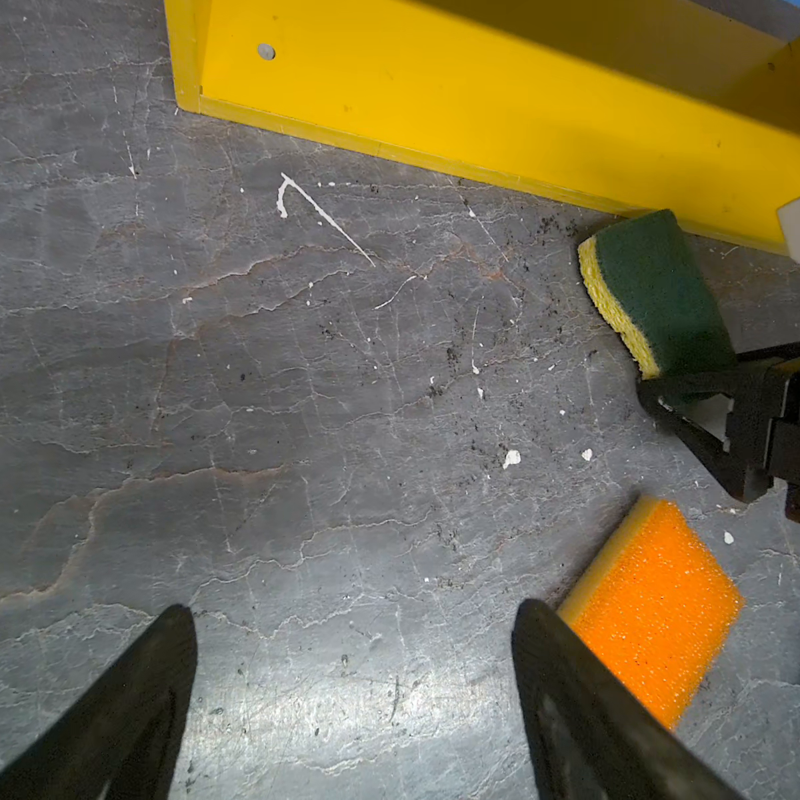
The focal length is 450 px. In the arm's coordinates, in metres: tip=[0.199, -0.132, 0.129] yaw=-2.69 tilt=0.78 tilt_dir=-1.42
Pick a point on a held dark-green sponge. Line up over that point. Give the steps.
Held dark-green sponge: at (653, 291)
Spot straight below the gripper: (278, 570)
Offset right in the picture ≈ 0.225 m
Offset up in the picture ≈ 0.148 m
Picture right, in the arm's axes = (cos(yaw), sin(yaw)) = (cos(-2.69), sin(-2.69)) = (-0.900, -0.436)
Picture up, in the arm's axes = (-sin(yaw), cos(yaw)) = (0.436, -0.900)
Move = offset right × picture right + offset up × picture up = 0.225 × (-0.900, -0.436) + 0.148 × (0.436, -0.900) = (-0.138, -0.231) m
Goal = tip + move = (0.199, -0.132) + (-0.138, -0.231) = (0.061, -0.363) m
Distance to move = √((-0.138)² + (-0.231)²) = 0.269 m
Lined up to begin with (within 0.02 m)? 0.269 ≥ 0.02, so no
